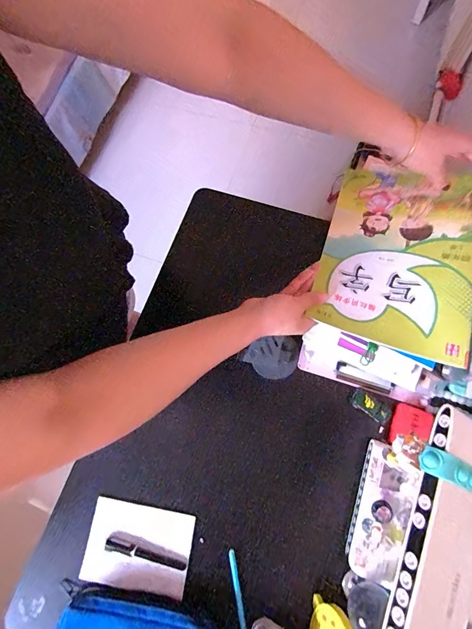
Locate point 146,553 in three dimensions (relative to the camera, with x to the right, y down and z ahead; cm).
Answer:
(-13.7, 36.2, 54.0)

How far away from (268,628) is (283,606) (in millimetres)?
36

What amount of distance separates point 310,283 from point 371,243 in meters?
0.120

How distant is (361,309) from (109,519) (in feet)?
1.665

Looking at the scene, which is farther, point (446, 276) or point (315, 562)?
point (315, 562)

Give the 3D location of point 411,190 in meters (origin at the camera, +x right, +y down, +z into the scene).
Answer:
(0.276, -0.197, 0.502)

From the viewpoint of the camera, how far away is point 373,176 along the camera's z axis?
20.86 inches

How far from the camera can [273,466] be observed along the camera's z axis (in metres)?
0.578

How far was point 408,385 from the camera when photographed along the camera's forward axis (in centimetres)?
52.1

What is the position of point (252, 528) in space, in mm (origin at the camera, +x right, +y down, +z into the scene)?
(27, 332, 548)

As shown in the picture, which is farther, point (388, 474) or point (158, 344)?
point (388, 474)

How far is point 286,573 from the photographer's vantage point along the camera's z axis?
1.715 ft

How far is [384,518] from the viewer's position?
0.479m

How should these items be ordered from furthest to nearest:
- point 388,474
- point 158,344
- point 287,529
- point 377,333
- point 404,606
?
point 287,529 → point 388,474 → point 377,333 → point 158,344 → point 404,606

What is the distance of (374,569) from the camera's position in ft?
1.553

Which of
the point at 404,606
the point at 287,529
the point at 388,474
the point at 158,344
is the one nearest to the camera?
the point at 404,606

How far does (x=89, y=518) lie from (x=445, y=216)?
0.715 m

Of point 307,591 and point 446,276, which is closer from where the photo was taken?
point 446,276

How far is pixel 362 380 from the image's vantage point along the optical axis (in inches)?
21.67

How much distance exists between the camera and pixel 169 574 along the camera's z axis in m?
0.529

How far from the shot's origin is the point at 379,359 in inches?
21.06

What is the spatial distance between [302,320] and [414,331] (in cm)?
14.9

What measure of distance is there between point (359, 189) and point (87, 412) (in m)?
0.503
